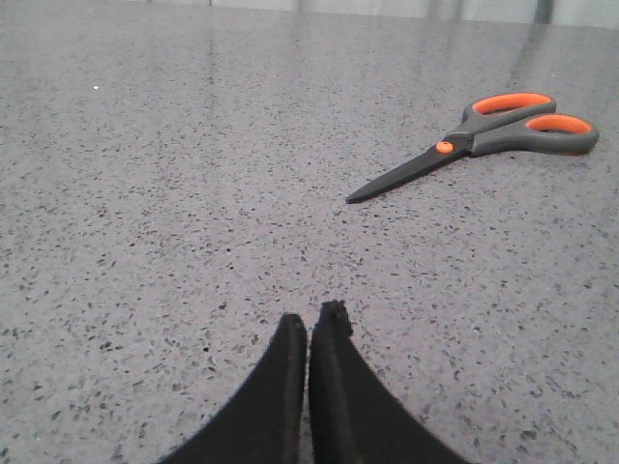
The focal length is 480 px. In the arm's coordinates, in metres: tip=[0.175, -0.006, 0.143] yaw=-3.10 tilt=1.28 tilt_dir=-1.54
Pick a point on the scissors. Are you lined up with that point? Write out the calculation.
Scissors: pixel (508, 121)
Spot straight below the gripper: (300, 433)
Gap right in the picture ≈ 0.135 m
Gap up in the picture ≈ 0.218 m
Picture right, in the arm's axes = (cos(yaw), sin(yaw)) = (cos(-3.10), sin(-3.10)) = (-0.999, -0.042)
Picture up, in the arm's axes = (-sin(yaw), cos(yaw)) = (0.042, -0.999)
Move = gap right × picture right + gap up × picture up = 0.135 × (-0.999, -0.042) + 0.218 × (0.042, -0.999) = (-0.126, -0.223) m
Target = tip + move = (0.175, -0.006) + (-0.126, -0.223) = (0.049, -0.229) m
Distance to move = √((-0.126)² + (-0.223)²) = 0.256 m
Lined up (within 0.02 m)? 0.256 ≥ 0.02, so no
